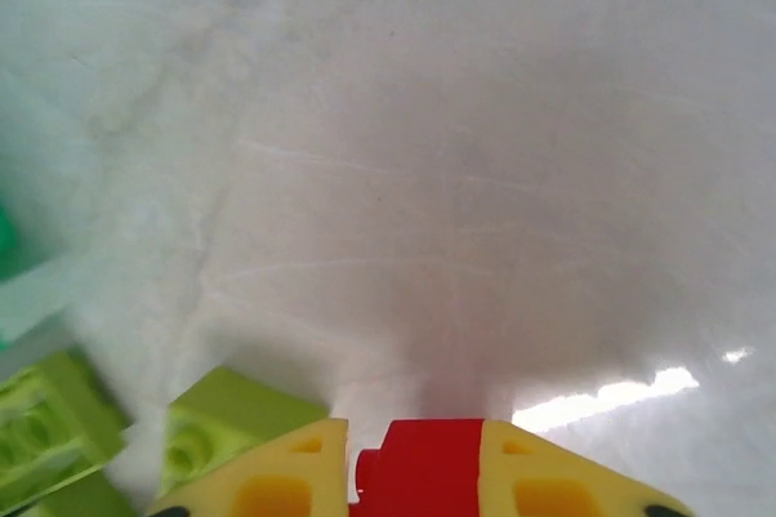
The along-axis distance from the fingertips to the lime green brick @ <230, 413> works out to 1.7 centimetres.
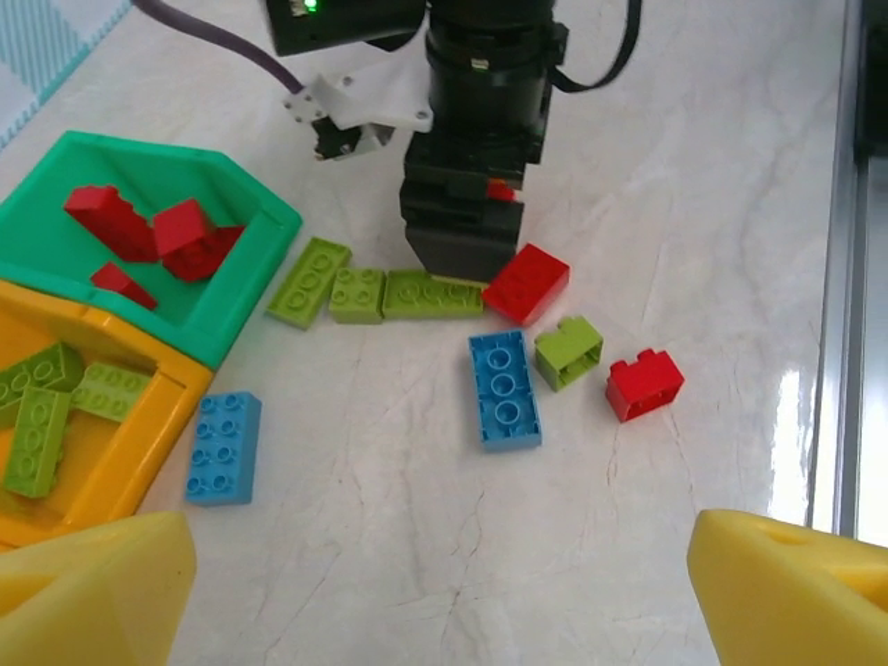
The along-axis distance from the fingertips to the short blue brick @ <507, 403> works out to 17.9 centimetres.
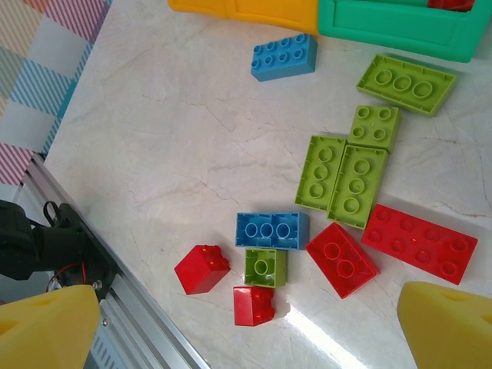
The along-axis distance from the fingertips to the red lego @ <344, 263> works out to 11.0 centimetres.
